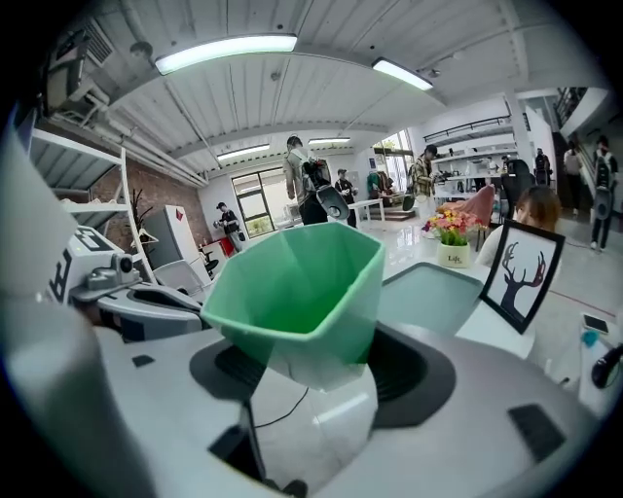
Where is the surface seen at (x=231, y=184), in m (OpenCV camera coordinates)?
(-2.607, -1.937, 3.977)

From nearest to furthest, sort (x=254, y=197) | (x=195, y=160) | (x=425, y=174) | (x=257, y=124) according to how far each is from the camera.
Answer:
(x=425, y=174), (x=257, y=124), (x=195, y=160), (x=254, y=197)

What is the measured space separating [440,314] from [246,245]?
4421 millimetres

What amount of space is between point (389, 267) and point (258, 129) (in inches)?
136.69

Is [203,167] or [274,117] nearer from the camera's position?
[274,117]

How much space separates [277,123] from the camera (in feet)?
8.17

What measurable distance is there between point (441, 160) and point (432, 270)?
12.053ft

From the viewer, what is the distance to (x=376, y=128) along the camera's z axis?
3253 mm

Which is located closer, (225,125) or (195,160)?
(225,125)

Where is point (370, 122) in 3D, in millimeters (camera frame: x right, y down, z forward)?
(1422, -3260, 3018)

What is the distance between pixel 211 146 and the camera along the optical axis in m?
2.24

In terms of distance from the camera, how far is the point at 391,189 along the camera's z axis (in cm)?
498.0

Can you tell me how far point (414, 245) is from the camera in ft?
7.08

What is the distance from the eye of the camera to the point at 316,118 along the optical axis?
2.62 meters

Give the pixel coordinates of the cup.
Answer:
(298,291)

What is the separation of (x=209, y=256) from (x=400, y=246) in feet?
12.13

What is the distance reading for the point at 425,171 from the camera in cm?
199.4

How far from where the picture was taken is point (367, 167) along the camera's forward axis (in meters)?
5.00
